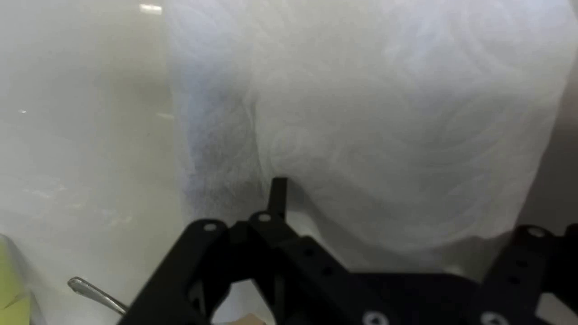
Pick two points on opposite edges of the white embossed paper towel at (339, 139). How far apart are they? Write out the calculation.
True span ≈ 16.4 cm
Edges: (178, 139), (549, 139)
Apparent span = 549 − 178 = 371 px
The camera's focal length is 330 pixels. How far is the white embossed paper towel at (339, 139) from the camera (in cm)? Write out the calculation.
Depth = focal length × true span ÷ apparent span = 330 × 16.4 ÷ 371 = 14.6 cm
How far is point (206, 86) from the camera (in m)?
0.154
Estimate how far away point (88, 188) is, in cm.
21.7
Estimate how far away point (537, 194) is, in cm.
13.8
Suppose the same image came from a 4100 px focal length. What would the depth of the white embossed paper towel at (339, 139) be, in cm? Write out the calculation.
Depth = focal length × true span ÷ apparent span = 4100 × 16.4 ÷ 371 = 181.2 cm
